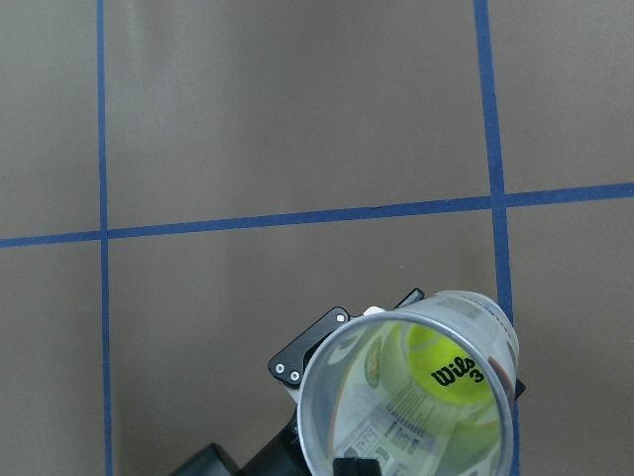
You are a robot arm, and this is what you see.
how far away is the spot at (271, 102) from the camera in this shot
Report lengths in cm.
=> 42.0 centimetres
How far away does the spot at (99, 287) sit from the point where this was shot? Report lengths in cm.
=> 49.3 centimetres
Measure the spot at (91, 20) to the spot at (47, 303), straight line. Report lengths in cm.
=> 32.5 centimetres
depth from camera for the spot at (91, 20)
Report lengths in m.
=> 0.510 metres
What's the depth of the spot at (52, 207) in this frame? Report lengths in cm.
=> 52.4 centimetres
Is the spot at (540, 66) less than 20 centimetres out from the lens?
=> no
